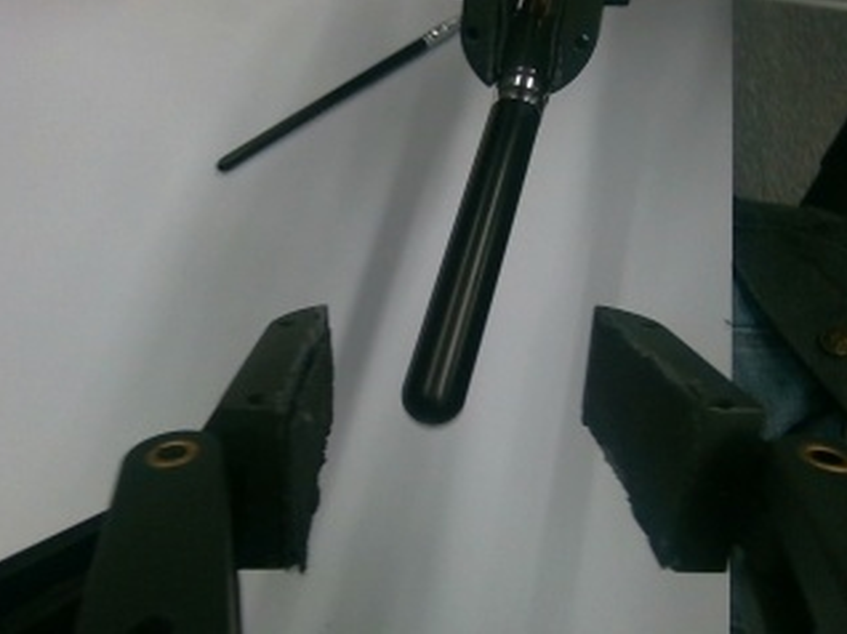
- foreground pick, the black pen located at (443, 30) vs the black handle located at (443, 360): the black handle
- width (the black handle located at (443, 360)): 1.1 cm
